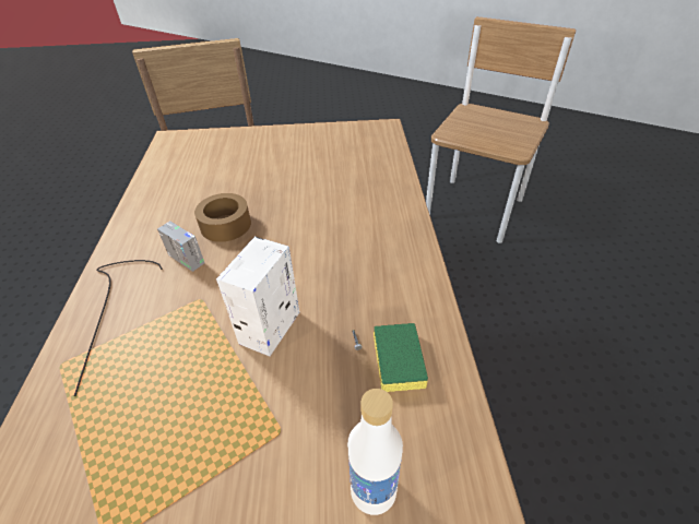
range the sponge seen at [400, 357] to the bottle seen at [375, 454] - 250mm
depth at the bottle seen at [375, 454] - 449mm
nearest to cam (the spot at pixel [498, 296]|the sponge seen at [400, 357]) - The sponge seen at [400, 357]
the spot at pixel [380, 488] depth from viewpoint - 492mm
